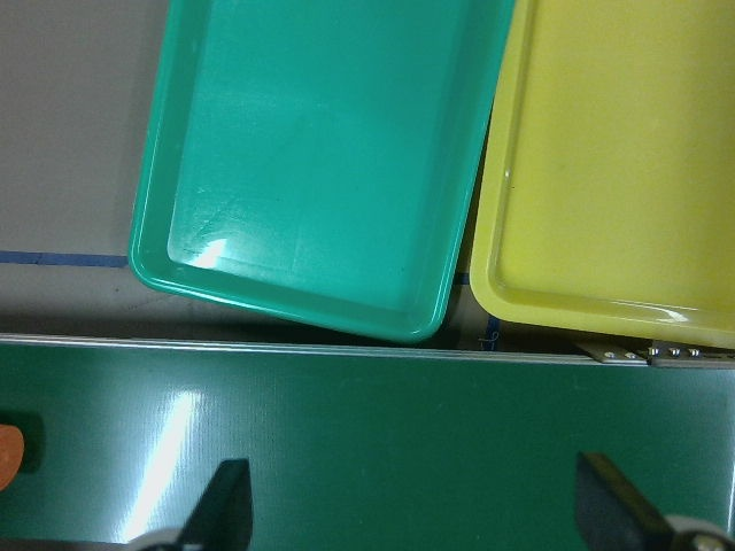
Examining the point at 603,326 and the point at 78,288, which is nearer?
the point at 603,326

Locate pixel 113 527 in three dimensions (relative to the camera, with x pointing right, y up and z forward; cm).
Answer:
(-18.6, -18.3, 38.5)

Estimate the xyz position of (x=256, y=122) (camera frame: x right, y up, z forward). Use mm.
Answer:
(-90, 122, 425)

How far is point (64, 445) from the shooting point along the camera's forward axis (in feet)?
1.248

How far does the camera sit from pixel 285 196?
1.409 feet

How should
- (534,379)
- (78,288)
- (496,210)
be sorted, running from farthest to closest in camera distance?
(78,288) > (496,210) > (534,379)

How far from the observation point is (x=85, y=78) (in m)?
0.430

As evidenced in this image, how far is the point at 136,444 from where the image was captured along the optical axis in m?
0.380

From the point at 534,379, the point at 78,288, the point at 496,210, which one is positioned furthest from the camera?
the point at 78,288

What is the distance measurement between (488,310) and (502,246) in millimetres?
56

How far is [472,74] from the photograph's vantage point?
40.3 centimetres

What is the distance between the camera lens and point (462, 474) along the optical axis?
37.6 centimetres

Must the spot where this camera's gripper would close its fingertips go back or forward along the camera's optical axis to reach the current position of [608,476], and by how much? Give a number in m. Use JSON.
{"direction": "back", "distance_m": 0.032}

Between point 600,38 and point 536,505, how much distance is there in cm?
35.3

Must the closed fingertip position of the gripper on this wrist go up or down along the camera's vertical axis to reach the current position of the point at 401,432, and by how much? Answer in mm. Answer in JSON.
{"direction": "down", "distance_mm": 52}

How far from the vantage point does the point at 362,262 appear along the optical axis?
432mm

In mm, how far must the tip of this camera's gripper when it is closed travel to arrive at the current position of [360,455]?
229

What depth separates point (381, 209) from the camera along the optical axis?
16.84 inches

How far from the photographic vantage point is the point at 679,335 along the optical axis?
0.403 metres

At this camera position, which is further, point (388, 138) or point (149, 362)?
point (388, 138)

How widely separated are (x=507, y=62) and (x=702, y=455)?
0.312 m

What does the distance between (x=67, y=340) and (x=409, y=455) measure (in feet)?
0.837

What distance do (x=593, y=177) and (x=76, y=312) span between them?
436mm

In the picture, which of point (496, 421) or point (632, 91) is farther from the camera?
point (632, 91)

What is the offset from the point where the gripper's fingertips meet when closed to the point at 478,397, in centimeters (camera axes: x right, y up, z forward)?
(6.4, -2.8, 21.2)

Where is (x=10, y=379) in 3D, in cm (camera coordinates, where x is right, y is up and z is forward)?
(-25.5, -7.4, 37.7)

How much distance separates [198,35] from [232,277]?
0.191 metres
